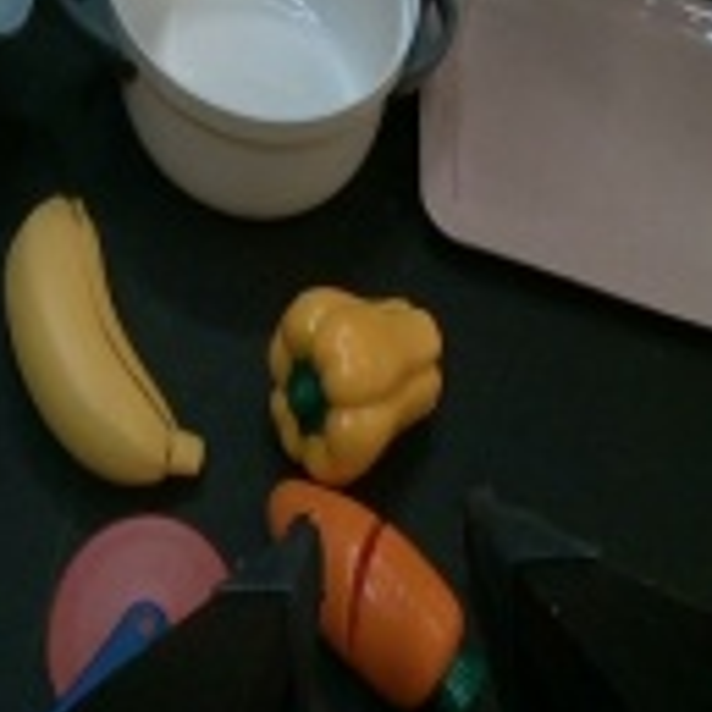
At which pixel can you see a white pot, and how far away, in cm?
(245, 2), 40.0 cm

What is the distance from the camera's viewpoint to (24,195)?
35.2 cm

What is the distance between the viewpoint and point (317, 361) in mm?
298

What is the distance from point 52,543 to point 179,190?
122mm

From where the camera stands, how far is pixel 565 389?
363mm

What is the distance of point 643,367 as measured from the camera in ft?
1.229

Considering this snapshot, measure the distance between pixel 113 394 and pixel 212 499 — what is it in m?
0.047

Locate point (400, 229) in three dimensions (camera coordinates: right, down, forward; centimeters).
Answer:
(1.9, -4.1, 37.7)

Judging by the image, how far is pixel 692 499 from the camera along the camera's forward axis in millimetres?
355

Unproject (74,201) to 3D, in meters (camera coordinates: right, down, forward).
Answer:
(-0.106, -0.043, 0.331)

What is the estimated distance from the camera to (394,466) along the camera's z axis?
33.7cm

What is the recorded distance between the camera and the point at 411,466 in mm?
338

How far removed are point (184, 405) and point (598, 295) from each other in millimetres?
184

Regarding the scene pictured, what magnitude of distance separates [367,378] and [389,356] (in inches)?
0.47

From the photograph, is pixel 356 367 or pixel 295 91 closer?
pixel 356 367

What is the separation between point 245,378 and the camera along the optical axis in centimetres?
34.0

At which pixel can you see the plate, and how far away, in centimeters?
(670, 129), 42.5 centimeters

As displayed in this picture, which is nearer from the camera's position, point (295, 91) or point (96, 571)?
point (96, 571)
